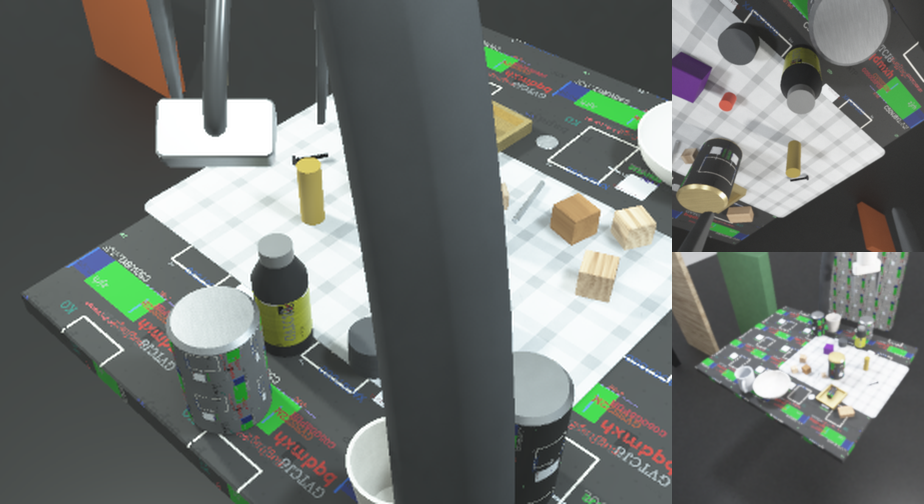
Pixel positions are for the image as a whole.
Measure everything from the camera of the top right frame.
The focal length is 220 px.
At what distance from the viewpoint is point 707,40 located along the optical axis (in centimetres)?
30.8

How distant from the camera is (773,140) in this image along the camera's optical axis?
16.40 inches

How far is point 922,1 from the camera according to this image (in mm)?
958

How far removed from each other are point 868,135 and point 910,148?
134.0 cm

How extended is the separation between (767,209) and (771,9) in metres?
0.46

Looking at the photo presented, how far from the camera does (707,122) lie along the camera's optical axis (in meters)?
0.39

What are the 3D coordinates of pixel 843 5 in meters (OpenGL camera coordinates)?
(0.038, 0.100, -0.177)

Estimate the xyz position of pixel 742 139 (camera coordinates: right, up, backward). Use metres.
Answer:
(-0.103, -0.025, -0.417)

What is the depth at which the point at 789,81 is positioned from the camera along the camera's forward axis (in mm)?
239

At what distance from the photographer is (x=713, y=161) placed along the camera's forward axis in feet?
1.20

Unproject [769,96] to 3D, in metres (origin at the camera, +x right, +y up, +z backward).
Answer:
(-0.045, 0.047, -0.358)

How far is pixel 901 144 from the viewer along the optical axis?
1.51 meters

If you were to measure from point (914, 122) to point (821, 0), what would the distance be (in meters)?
0.30

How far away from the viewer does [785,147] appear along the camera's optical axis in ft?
1.40

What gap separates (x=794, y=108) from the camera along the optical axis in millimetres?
233
